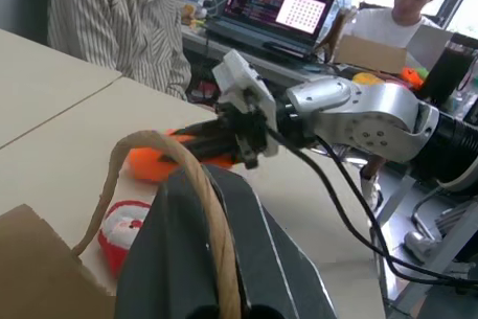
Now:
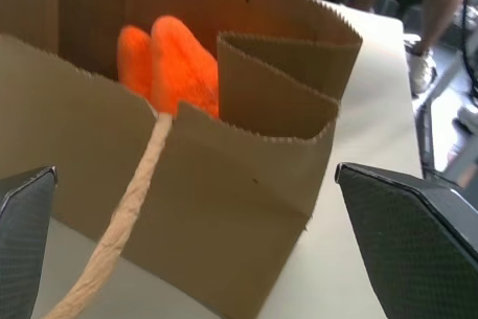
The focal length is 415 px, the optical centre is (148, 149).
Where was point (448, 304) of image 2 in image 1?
on the gripper
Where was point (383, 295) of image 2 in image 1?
on the gripper
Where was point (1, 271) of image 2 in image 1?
on the gripper
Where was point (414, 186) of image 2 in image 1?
on the gripper
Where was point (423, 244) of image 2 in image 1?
on the gripper
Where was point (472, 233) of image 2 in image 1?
on the gripper
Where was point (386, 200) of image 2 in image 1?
on the gripper
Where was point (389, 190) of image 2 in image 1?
on the gripper
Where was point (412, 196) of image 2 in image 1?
on the gripper
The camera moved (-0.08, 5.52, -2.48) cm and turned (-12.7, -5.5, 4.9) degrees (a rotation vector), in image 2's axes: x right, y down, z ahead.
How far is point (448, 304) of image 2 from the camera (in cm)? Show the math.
Same point in image 1: it moves with the camera, so can't triangulate
Depth ≈ 6.3 cm
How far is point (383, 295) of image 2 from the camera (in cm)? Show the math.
Same point in image 1: it moves with the camera, so can't triangulate
Depth ≈ 8.2 cm
